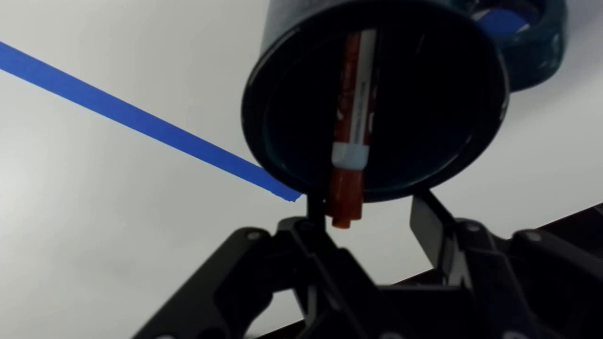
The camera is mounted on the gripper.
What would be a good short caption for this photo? Gripper reaching for a marker in a mug
Range to point (361, 158)? (Unit: centimeters) 15.6
Figure out whether point (236, 126) or point (371, 273) is nearer the camera. point (236, 126)
Please tell me the depth of point (513, 55) as seen from the camera. (Unit: centimeters) 12.8
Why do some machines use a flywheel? A flywheel stores rotational energy and helps keep a machine's speed steady.
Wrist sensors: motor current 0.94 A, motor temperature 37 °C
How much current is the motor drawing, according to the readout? 0.94 A
Tell me how far into the scene the red marker at (348, 155) sits, measured from the camera. (Unit: centimeters) 15.5
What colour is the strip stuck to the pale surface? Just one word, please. Blue
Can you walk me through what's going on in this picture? A black robotic gripper is reaching toward a dark mug that has a red and white marker in it. The mug is over a pale, whitish surface with a strip of blue tape running across it. A darker area shows at the lower right, partly behind the gripper.
